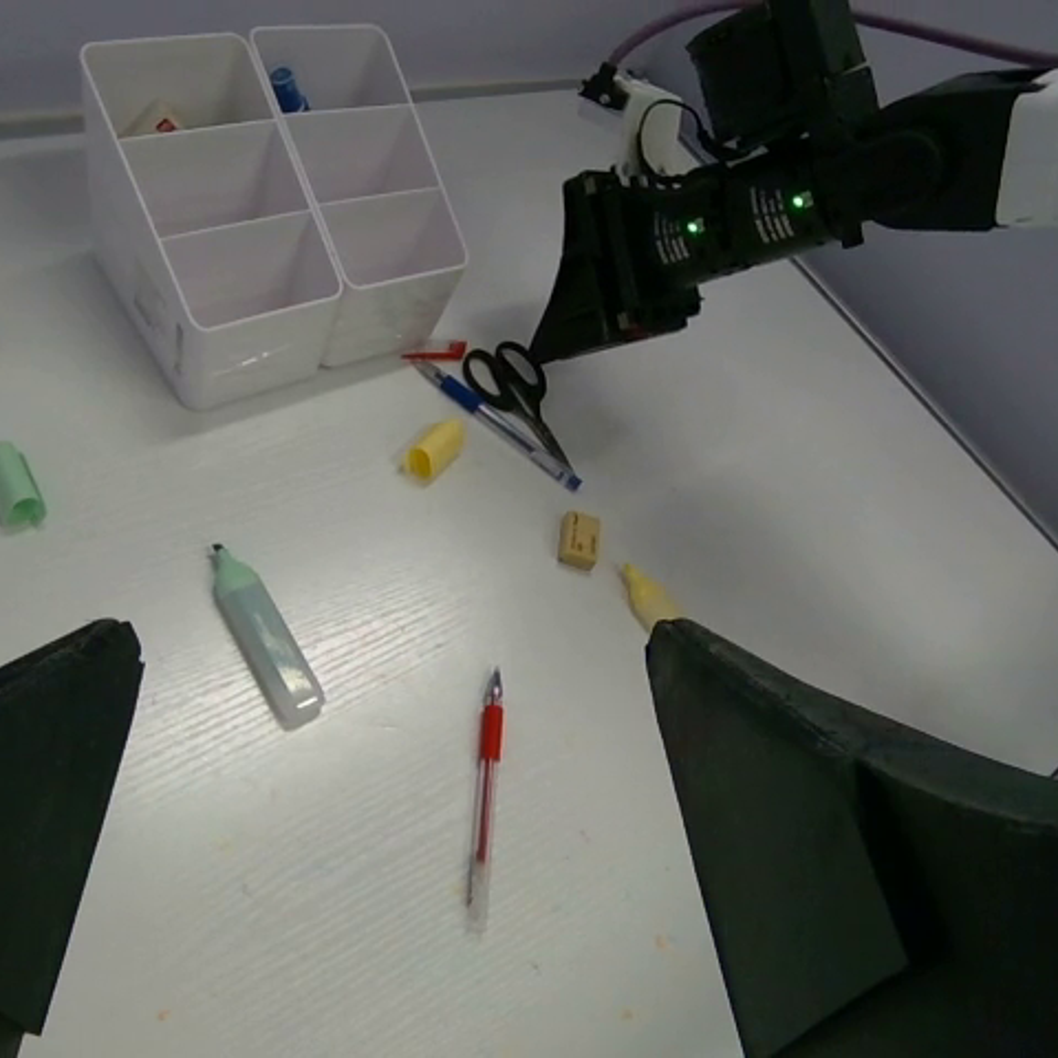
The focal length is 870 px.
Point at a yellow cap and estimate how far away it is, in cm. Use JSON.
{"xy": [433, 452], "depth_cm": 52.0}
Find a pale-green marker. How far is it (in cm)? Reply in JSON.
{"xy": [265, 635], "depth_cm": 43.6}
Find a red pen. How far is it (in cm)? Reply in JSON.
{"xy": [486, 783], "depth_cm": 43.7}
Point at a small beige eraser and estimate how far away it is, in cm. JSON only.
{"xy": [580, 538], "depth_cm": 52.8}
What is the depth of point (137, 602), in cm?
43.5
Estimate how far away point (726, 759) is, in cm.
11.4
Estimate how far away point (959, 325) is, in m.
0.743
